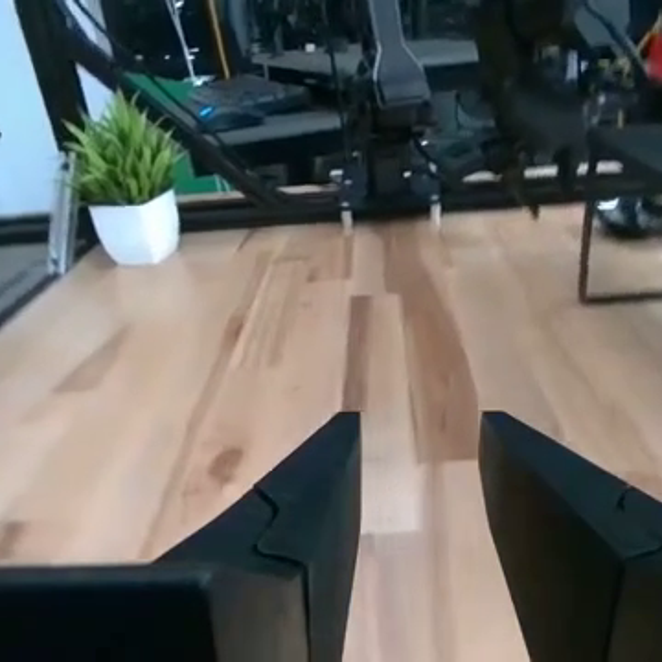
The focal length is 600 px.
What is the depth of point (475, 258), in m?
0.597
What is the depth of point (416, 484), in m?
0.326
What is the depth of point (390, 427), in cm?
37.1
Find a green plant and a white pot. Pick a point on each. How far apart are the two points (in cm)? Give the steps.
Green plant: at (129, 153), depth ≈ 58.1 cm
White pot: at (136, 230), depth ≈ 61.9 cm
Gap in the image plane ≈ 6.9 cm
Depth gap = 61.9 - 58.1 = 3.8 cm
Straight-line distance = √(gap in the image plane² + depth gap²) = √(6.9² + 3.8²) = 7.9 cm
